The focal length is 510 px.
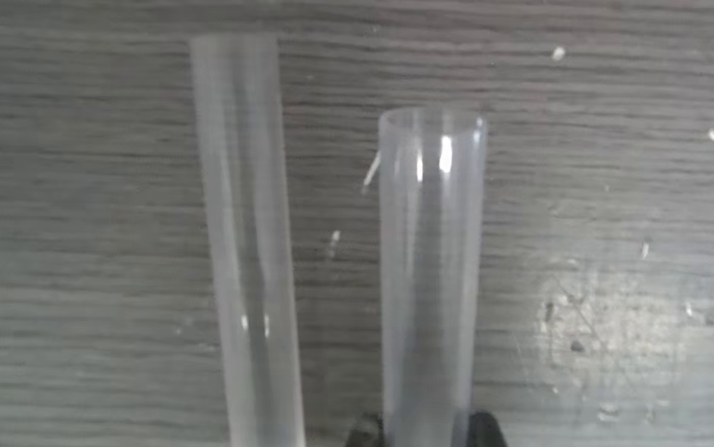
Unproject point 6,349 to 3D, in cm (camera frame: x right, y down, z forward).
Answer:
(-7.4, 2.4, 12.2)

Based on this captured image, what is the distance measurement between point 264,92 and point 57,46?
0.041m

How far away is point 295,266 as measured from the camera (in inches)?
4.35

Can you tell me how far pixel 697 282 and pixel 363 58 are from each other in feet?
0.273

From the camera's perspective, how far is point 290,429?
120 mm

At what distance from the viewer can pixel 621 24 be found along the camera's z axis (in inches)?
3.60

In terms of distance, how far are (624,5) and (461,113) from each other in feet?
0.122

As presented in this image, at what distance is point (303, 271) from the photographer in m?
0.111

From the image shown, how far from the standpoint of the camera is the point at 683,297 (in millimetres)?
105

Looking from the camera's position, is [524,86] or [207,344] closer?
[524,86]

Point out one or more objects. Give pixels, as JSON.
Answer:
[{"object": "uncapped test tube", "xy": [430, 262]}]

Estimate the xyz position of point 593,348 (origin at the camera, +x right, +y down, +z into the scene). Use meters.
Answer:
(0.052, 0.025, 0.109)

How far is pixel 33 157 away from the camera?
0.360 ft

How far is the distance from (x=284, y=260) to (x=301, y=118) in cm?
2.8

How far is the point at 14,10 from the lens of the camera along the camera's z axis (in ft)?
0.335

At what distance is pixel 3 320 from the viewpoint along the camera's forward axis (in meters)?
0.120
